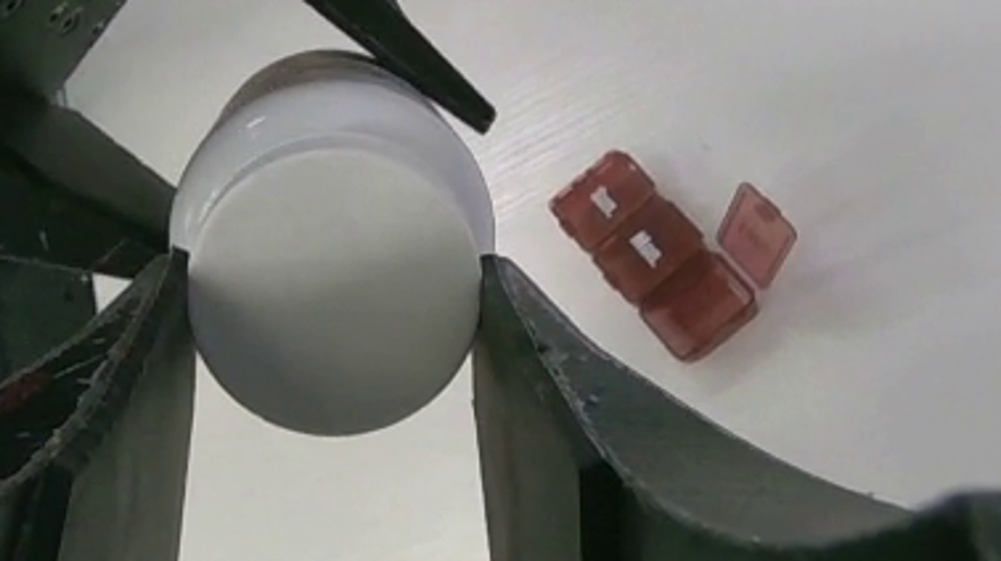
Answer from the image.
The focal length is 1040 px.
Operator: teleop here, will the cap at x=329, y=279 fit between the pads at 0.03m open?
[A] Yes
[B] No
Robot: [B] No
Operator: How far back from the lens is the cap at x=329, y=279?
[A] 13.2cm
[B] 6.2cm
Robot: [A] 13.2cm
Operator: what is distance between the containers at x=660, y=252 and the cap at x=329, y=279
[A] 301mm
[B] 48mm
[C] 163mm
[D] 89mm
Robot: [A] 301mm
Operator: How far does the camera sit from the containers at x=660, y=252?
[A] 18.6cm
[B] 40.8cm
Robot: [B] 40.8cm
